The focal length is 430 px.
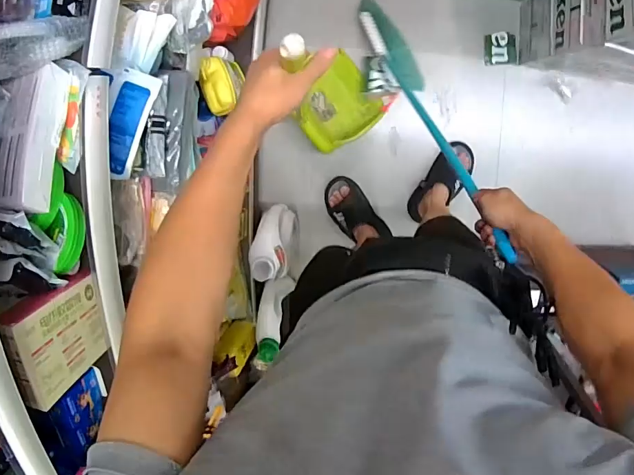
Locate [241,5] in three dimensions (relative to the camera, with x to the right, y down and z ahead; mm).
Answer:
(-209, -569, 943)

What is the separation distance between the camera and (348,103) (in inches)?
48.78

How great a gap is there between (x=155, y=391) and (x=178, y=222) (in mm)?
149

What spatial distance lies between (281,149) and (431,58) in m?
0.544

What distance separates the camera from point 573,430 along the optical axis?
20.6cm

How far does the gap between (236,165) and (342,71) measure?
3.121 feet

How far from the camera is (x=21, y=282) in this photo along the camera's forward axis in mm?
451

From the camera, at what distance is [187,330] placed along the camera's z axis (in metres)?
0.324

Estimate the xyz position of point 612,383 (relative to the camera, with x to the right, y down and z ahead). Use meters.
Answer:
(0.257, 0.139, 0.299)

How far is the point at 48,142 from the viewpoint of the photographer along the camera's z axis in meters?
0.473

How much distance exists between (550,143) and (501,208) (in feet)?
3.139

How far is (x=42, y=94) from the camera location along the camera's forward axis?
0.454 metres

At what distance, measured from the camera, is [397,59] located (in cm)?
118.5

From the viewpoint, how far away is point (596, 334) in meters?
0.336

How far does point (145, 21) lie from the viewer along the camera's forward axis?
62.8 cm

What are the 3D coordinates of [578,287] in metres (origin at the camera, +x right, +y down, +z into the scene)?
(0.263, 0.056, 0.376)

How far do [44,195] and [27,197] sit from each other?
29mm
